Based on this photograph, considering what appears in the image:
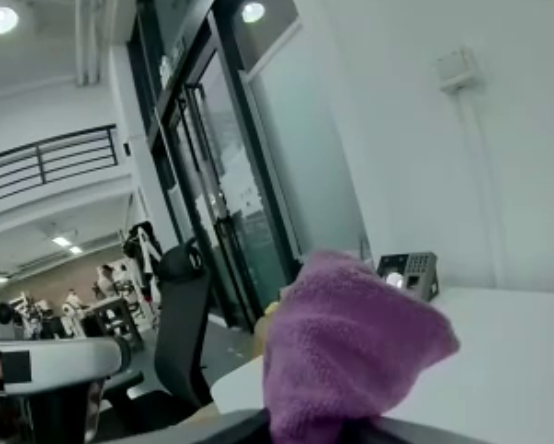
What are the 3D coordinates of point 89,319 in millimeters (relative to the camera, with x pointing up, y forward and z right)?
(-1228, 3304, -2606)

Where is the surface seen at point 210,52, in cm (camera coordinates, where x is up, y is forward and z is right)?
(133.4, 208.3, -52.2)

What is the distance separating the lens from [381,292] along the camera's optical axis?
0.096 meters

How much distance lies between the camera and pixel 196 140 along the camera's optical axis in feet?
8.424

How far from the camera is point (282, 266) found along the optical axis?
180.4cm

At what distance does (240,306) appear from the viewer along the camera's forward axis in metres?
2.591

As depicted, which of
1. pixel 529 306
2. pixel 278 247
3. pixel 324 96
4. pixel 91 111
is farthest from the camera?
pixel 91 111

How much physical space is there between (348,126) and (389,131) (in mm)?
133

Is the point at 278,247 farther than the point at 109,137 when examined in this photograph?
No

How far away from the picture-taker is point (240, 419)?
8.3 cm

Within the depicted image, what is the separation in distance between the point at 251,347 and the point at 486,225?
2.354 m

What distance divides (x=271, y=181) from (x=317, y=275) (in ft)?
5.705

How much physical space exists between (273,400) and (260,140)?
184.5 centimetres

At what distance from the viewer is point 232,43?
187.9cm

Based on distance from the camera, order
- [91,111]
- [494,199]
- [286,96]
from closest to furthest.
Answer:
[494,199] < [286,96] < [91,111]

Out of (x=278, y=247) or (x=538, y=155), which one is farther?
(x=278, y=247)

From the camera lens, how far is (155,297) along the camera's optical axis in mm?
3432

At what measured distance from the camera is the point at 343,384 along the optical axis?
0.272 feet

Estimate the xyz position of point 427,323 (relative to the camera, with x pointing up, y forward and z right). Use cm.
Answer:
(-3.7, 9.3, 5.8)

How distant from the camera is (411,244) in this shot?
29.31 inches

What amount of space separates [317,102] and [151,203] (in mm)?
3314

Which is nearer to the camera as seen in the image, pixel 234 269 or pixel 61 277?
pixel 234 269

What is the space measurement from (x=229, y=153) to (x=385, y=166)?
5.411ft
